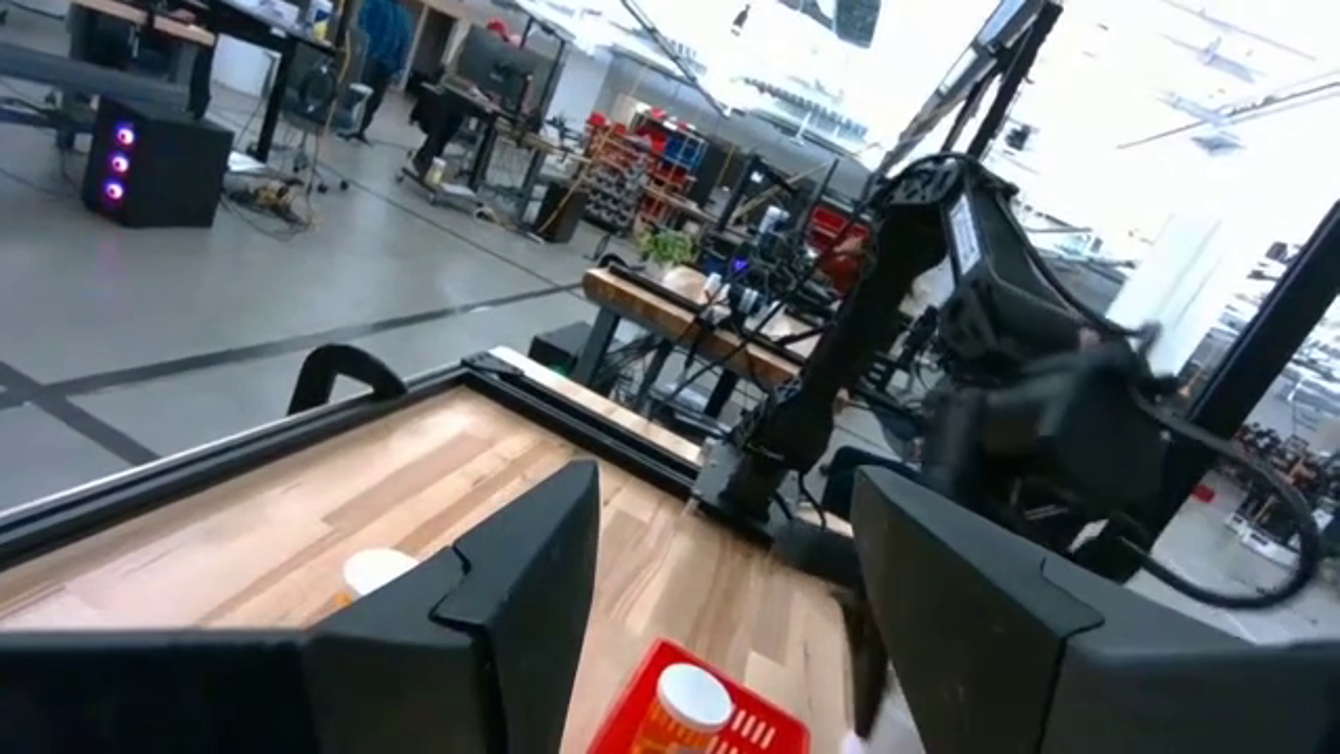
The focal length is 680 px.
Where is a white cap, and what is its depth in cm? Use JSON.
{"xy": [373, 566], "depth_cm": 38.6}
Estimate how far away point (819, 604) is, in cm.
69.4
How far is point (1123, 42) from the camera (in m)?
4.056
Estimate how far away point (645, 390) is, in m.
2.433
